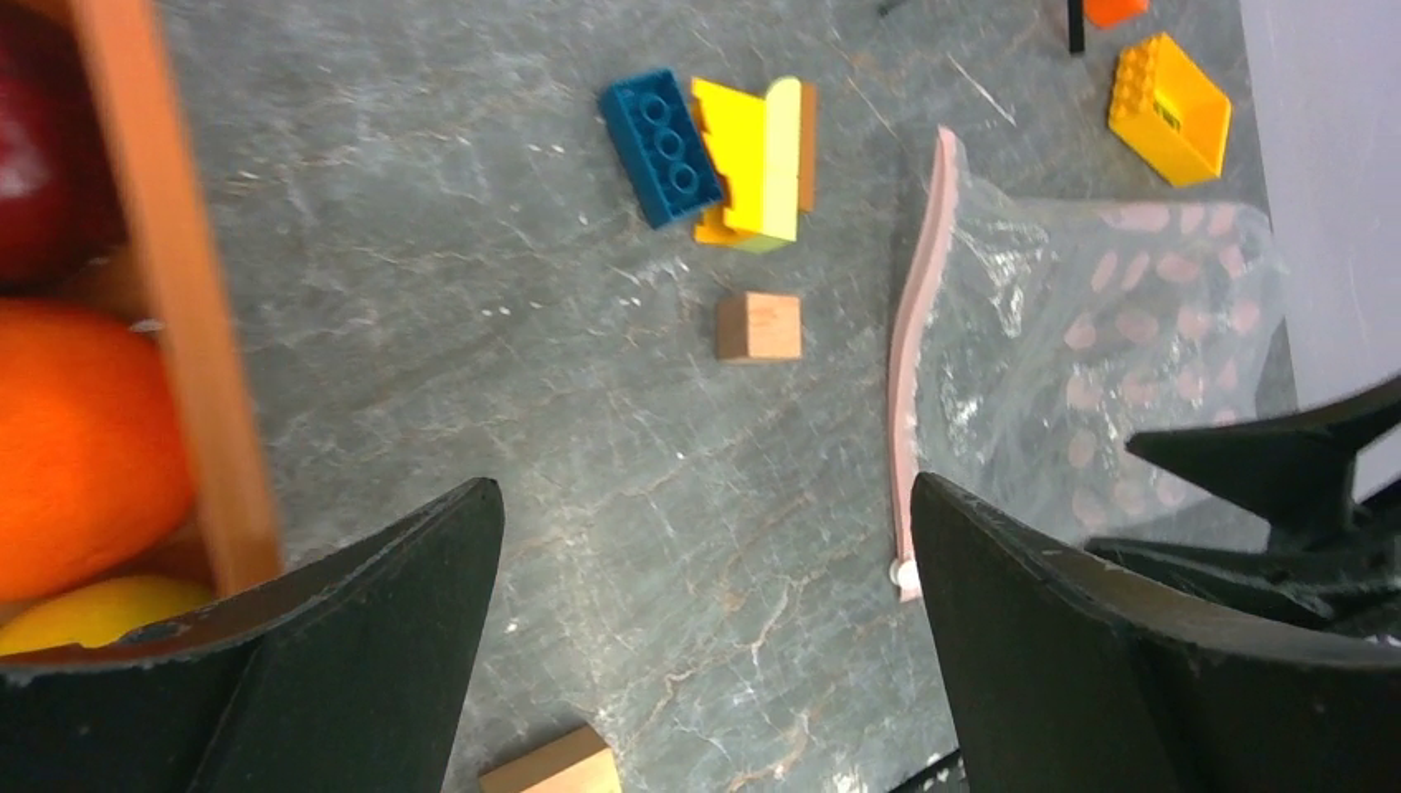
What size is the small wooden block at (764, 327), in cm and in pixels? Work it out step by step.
Actual span ≈ 3.9 cm
Edges: (717, 327), (800, 327)
Span in pixels = 800 - 717 = 83 px
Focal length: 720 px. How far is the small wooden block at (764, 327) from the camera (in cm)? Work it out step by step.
Distance from the camera = focal length * actual span / span in pixels = 720 * 3.9 / 83 = 33.8 cm
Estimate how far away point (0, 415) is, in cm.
15.2
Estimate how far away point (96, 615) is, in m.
0.174
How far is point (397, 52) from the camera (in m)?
0.284
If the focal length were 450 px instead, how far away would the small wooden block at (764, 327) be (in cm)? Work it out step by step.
Distance from the camera = focal length * actual span / span in pixels = 450 * 3.9 / 83 = 21.1 cm
